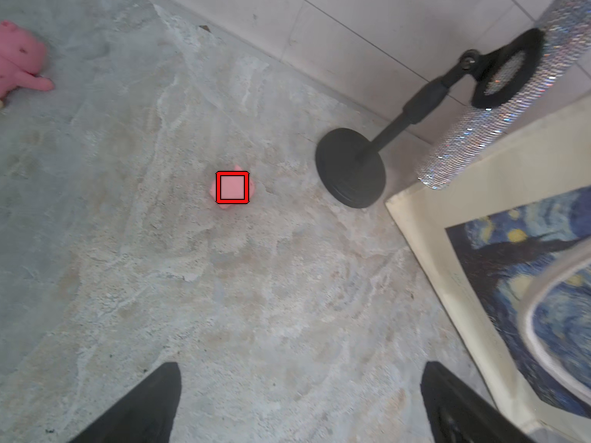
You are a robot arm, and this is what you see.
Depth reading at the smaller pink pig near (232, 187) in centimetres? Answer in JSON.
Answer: {"result_cm": 25.5}
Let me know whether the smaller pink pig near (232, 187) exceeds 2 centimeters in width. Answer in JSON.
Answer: {"result": true}
